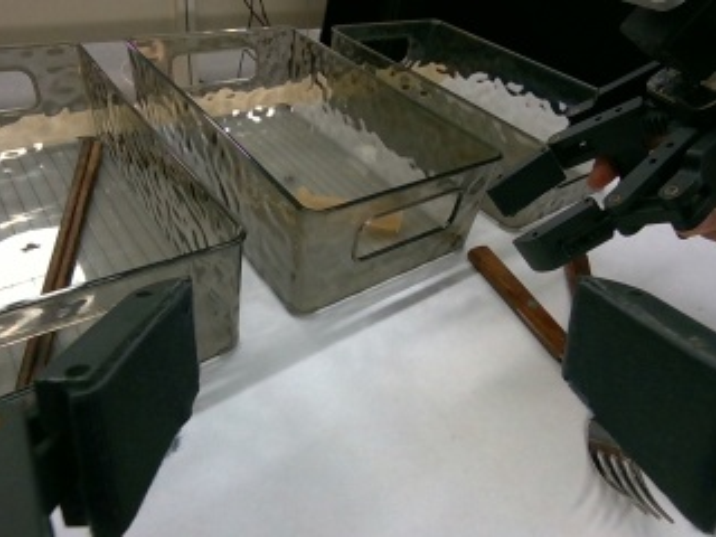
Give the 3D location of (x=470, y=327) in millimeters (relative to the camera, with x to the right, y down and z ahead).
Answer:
(69, 36, 299)

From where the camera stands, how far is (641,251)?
395mm

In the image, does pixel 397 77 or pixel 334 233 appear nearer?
pixel 334 233

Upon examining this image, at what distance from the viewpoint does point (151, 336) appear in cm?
7.7

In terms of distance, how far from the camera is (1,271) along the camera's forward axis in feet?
0.883

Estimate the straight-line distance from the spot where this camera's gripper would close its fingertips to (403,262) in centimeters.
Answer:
20.3

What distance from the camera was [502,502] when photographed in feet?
0.718

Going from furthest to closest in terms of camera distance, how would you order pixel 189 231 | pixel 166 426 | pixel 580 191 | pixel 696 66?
pixel 580 191 > pixel 189 231 > pixel 696 66 > pixel 166 426

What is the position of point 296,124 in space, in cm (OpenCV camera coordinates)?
(-5.9, -13.9, 46.5)

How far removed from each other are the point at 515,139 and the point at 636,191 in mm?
150

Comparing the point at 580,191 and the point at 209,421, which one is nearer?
the point at 209,421

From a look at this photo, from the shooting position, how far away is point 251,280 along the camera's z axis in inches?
11.80

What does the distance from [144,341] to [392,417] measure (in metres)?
0.186

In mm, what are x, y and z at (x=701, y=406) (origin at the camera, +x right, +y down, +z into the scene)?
(47, 19, 67)

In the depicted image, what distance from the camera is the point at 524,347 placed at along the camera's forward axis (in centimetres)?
29.3

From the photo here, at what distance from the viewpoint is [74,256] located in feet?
0.936

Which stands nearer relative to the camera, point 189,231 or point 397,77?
point 189,231

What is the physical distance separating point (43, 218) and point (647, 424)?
0.346 meters

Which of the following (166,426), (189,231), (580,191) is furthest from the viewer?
(580,191)

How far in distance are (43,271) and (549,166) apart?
29.6cm

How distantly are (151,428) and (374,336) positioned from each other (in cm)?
21.0

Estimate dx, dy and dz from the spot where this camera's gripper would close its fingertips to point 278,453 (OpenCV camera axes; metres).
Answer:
(-0.043, 0.076, 0.106)

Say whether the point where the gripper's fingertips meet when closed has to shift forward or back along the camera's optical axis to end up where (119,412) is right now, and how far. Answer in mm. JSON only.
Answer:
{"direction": "back", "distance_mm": 46}

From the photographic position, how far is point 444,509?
0.212 meters

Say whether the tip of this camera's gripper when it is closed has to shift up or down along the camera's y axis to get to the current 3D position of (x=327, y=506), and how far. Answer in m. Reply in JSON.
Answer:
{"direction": "down", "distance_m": 0.094}

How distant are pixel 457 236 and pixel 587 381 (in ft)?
0.835

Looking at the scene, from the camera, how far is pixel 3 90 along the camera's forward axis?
34.8cm
